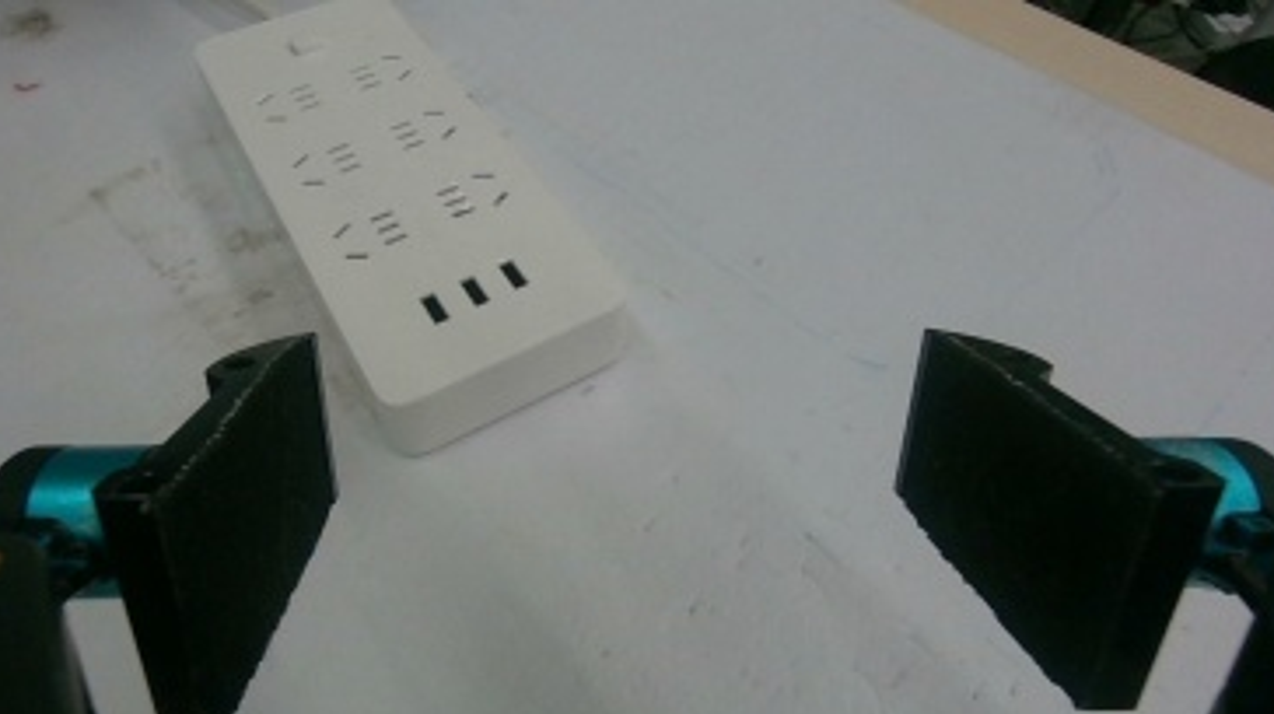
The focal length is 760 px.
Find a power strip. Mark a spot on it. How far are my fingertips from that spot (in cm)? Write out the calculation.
Where the fingertips would meet: pixel (615, 463), depth: about 11.2 cm
Power strip: pixel (397, 211), depth: about 26.2 cm
Ahead = object depth - fingertip depth = 26.2 - 11.2 = 15.0 cm
Right of the fingertips: about -6.3 cm
Down from the fingertips: about -7.8 cm
Distance = sqrt(ahead^2 + right^2 + down^2) = sqrt(15.0^2 + (-6.3)^2 + (-7.8)^2) = 18.0 cm
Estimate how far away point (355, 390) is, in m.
0.257
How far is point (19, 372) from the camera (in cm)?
26.3
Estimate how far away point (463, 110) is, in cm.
29.2
